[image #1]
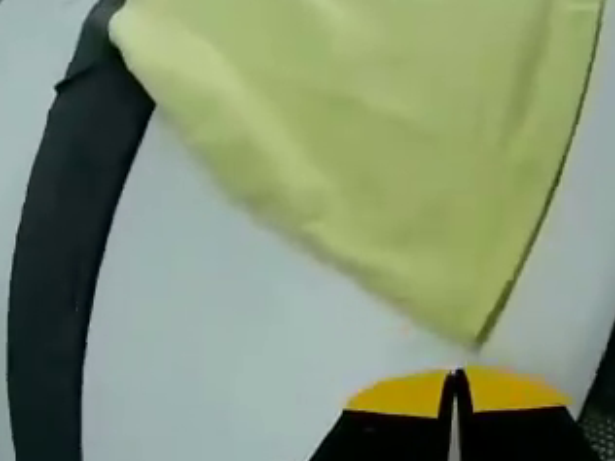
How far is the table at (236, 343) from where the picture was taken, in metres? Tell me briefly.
About 0.170 metres from the camera.
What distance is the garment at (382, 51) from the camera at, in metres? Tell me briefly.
The depth is 0.185 metres.
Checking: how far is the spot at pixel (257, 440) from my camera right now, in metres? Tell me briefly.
0.156 metres or so.
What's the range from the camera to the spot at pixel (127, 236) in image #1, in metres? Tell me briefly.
0.212 metres, roughly.
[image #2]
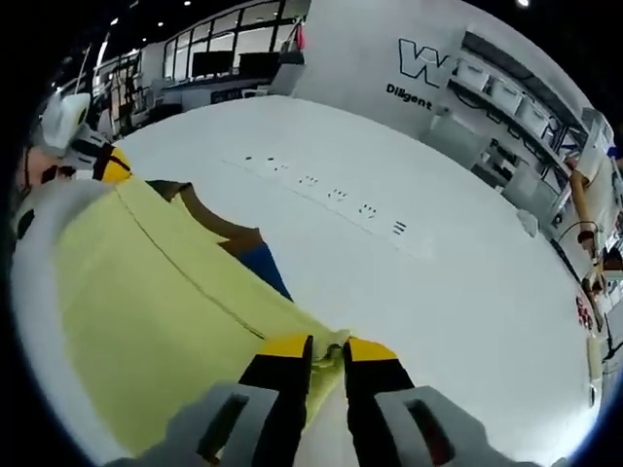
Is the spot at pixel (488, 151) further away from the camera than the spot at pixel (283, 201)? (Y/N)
Y
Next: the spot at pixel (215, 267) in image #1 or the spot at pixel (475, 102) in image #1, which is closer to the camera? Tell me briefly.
The spot at pixel (475, 102) in image #1, I think.
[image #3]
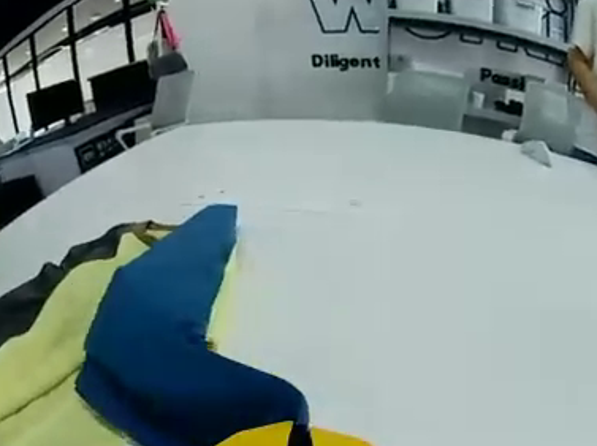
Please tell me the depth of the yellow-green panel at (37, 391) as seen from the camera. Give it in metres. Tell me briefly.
0.186 metres from the camera.
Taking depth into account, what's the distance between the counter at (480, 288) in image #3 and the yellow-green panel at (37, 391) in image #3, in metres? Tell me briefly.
They're about 0.410 metres apart.
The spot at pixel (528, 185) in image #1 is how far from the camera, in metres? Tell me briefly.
About 0.141 metres.
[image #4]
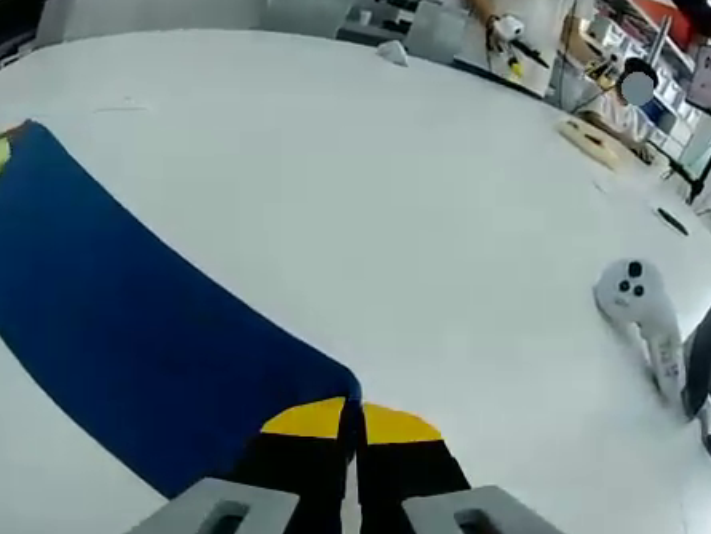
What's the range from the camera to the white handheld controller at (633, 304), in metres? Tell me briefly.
It's 0.202 metres away.
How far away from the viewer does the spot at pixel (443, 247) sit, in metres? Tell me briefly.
Estimated at 0.234 metres.
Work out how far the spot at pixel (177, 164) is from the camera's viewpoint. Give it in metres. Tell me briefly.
That's 0.233 metres.
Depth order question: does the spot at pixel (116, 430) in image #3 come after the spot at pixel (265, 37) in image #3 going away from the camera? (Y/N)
N
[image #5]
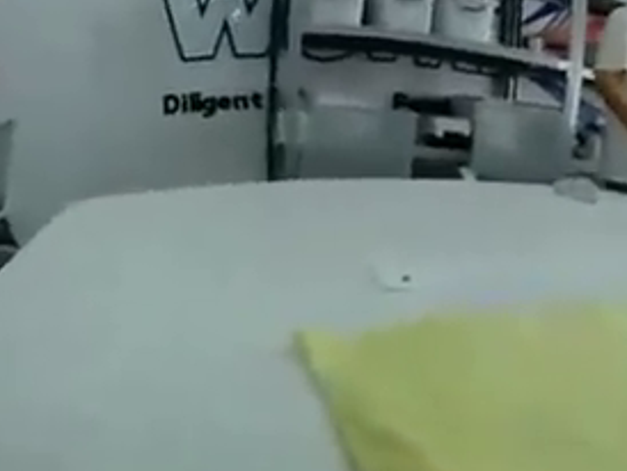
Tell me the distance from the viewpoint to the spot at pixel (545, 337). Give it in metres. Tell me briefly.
The camera is 0.364 metres from the spot at pixel (545, 337).
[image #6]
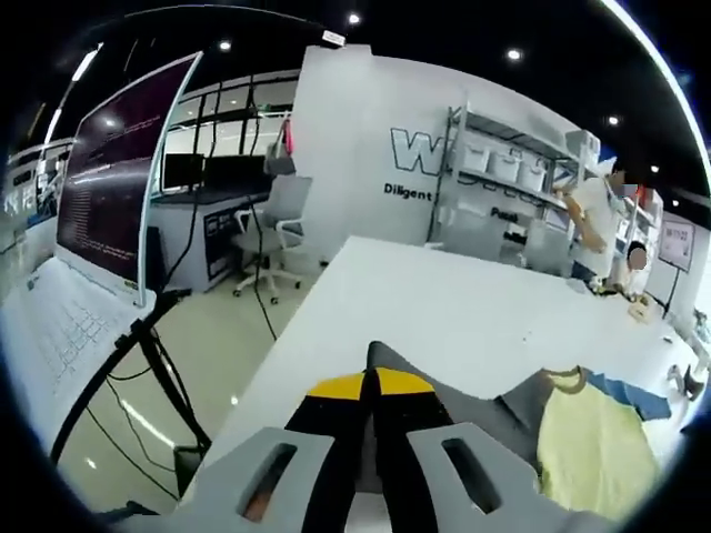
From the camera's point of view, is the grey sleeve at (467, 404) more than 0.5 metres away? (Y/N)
N
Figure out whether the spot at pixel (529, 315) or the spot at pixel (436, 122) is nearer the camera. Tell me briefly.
The spot at pixel (529, 315) is in front.
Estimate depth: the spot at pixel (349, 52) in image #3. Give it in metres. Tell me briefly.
Around 2.317 metres.
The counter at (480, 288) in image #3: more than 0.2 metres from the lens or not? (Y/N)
Y
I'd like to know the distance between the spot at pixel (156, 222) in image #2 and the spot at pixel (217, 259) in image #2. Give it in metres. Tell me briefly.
That's roughly 0.088 metres.
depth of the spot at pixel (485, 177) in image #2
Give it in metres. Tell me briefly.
Looks like 1.205 metres.
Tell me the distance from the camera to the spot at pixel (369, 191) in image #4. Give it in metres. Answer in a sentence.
The camera is 0.261 metres from the spot at pixel (369, 191) in image #4.
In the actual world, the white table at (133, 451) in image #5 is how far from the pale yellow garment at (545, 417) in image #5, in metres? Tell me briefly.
They're about 0.248 metres apart.
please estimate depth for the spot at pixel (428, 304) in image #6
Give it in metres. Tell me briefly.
It's about 0.523 metres away.
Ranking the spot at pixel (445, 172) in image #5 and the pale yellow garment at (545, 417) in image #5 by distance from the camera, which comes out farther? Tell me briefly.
The spot at pixel (445, 172) in image #5 is more distant.
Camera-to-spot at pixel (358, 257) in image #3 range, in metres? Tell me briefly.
Depth: 0.338 metres.
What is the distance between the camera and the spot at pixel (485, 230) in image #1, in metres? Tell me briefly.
Somewhere near 0.142 metres.
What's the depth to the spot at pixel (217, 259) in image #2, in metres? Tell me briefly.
Depth: 0.138 metres.
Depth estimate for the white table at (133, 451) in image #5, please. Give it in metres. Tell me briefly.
I'd estimate 0.242 metres.
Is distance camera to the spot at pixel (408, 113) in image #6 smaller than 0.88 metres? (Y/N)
N
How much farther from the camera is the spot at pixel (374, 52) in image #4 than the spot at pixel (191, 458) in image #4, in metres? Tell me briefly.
Roughly 0.640 metres farther from the camera.
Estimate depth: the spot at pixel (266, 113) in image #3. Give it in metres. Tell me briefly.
2.649 metres or so.
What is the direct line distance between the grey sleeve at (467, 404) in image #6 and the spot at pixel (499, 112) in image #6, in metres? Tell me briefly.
3.066 metres or so.
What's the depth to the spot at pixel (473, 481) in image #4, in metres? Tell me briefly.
Around 0.125 metres.
